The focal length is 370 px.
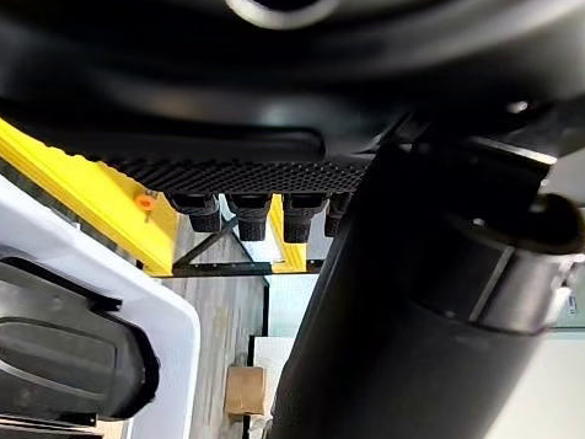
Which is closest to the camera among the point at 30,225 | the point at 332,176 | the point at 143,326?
the point at 332,176

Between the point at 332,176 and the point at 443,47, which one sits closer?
the point at 443,47

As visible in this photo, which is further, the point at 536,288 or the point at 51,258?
the point at 51,258

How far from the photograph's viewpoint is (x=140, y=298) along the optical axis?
42.4 cm

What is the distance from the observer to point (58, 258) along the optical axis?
0.319m

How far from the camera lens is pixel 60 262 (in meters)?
0.325

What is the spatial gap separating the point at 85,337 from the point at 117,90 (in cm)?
37.6

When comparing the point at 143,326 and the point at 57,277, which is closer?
the point at 57,277

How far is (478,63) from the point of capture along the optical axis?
4.7 centimetres

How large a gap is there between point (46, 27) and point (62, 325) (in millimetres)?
355

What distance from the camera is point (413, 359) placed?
0.046 metres

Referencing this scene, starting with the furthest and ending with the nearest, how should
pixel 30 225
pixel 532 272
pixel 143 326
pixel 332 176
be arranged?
pixel 143 326
pixel 30 225
pixel 332 176
pixel 532 272

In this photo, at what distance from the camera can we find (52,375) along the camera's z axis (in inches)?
12.22

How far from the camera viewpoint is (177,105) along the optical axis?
5.3 centimetres

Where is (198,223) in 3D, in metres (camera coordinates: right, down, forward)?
(-0.035, 0.002, 0.140)

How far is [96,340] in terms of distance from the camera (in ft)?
1.197

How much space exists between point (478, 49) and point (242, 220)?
11.4 cm

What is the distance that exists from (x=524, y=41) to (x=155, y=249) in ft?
3.087

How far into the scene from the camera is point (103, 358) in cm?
37.2

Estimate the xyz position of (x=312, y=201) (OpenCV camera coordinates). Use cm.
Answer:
(0.7, -0.6, 12.3)

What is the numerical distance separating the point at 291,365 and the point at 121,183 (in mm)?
821

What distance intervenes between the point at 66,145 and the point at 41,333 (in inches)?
12.56

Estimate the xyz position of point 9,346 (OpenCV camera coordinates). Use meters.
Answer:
(-0.222, 0.099, 0.274)
